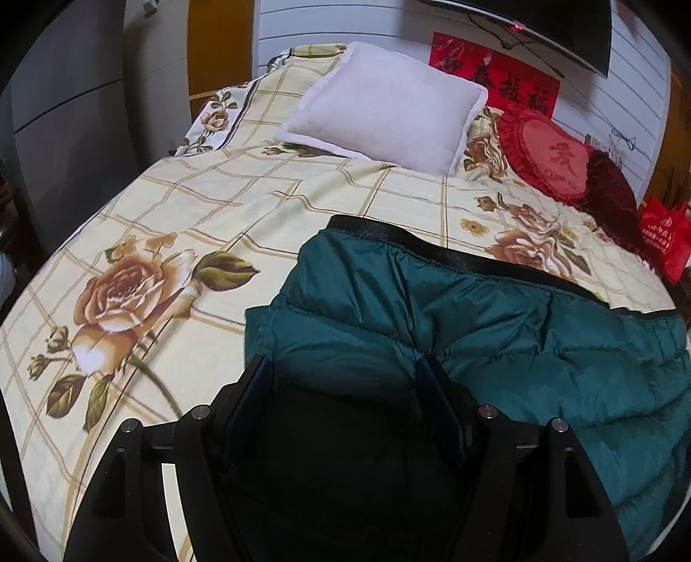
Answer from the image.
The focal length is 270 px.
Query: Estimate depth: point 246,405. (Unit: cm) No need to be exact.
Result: 8 cm
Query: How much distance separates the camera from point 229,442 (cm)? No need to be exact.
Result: 6 cm
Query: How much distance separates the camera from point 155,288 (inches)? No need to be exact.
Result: 9 in
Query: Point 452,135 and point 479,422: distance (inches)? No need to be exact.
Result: 24 in
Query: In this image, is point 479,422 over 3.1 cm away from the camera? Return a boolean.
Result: true
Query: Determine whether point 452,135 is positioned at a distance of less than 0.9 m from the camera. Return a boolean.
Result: true
